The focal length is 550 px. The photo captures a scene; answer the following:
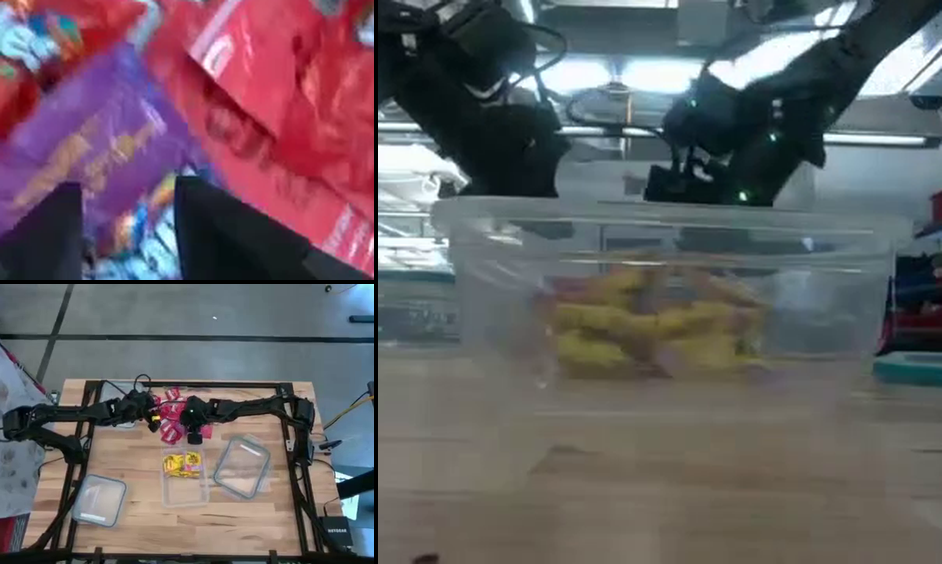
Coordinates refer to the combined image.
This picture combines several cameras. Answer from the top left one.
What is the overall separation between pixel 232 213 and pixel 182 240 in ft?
0.044

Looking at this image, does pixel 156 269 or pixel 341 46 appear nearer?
pixel 156 269

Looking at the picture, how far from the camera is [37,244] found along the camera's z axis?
0.073 m

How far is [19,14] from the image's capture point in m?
0.140

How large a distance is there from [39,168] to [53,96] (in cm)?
1.8

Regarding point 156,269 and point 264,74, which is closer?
point 156,269

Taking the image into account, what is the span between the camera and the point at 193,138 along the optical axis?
0.144 meters

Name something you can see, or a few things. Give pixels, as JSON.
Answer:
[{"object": "purple packet", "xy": [89, 177]}]

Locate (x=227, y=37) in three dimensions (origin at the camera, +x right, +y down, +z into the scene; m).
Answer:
(0.011, -0.030, 0.162)

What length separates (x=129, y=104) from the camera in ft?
0.444

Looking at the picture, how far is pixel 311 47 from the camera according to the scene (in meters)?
0.175

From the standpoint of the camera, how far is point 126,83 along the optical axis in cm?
13.6

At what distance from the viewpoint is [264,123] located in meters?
0.162

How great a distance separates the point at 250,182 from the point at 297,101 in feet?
0.090

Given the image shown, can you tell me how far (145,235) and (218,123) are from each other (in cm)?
4.3

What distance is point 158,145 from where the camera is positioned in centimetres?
13.7

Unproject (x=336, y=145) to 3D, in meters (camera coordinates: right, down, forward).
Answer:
(0.041, 0.001, 0.166)
